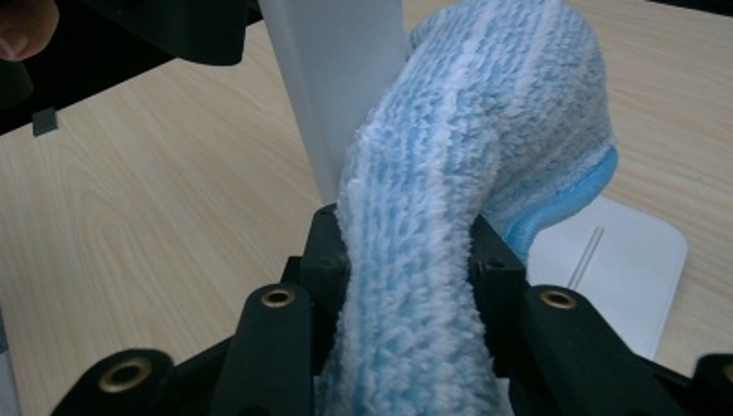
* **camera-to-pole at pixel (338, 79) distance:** 3.2 inches
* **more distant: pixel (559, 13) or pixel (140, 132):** Pixel (140, 132)
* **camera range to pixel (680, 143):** 10.6 inches
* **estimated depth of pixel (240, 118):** 13.7 inches
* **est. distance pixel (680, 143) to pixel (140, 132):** 16.6 inches
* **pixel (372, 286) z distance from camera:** 2.8 inches
